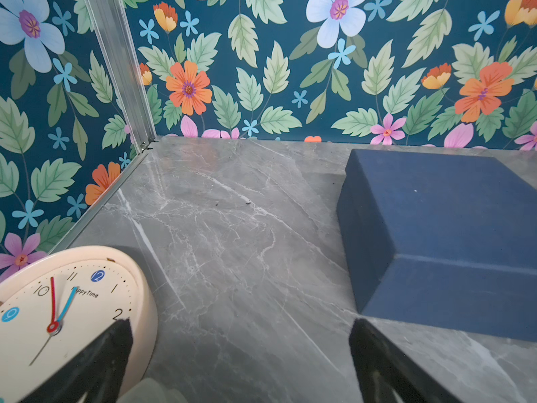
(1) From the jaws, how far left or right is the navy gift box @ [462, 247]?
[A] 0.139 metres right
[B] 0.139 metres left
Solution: A
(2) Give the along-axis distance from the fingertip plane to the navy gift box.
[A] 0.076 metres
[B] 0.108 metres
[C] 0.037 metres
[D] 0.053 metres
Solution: D
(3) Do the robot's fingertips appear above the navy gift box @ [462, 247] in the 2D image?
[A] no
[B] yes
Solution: A
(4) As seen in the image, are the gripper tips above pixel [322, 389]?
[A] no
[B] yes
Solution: B
